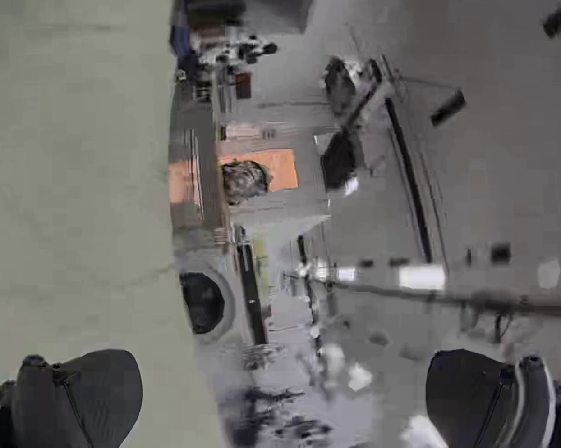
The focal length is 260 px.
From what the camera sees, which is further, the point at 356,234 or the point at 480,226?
the point at 356,234

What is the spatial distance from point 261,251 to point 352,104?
16.563 ft

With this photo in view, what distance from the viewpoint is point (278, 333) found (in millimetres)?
8256

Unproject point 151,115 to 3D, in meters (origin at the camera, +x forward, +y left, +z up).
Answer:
(0.647, 0.375, 0.316)

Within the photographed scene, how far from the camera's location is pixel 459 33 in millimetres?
3364

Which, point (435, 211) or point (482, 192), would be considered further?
point (435, 211)

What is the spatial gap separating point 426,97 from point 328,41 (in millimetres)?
2589

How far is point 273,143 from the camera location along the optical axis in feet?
22.580

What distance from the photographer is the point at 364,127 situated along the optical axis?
6168 millimetres

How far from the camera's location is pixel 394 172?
6.820 meters

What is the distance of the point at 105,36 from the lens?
0.316 m

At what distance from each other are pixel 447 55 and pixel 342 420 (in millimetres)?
8836

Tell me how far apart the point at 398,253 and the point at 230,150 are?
5.781 m

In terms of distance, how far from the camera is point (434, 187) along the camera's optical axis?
532.5 cm

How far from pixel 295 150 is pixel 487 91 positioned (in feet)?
16.412

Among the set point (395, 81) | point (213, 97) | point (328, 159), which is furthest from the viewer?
point (328, 159)

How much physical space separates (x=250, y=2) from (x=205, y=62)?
2793mm

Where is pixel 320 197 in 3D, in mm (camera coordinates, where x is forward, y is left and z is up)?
(6811, -1083, 704)

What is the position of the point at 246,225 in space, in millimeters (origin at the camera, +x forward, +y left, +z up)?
(6409, 845, -45)

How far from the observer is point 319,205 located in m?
6.783

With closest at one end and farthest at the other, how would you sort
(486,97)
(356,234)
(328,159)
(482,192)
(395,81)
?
(486,97), (482,192), (395,81), (328,159), (356,234)

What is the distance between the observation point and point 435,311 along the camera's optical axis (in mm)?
5563

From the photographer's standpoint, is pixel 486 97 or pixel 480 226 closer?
pixel 486 97
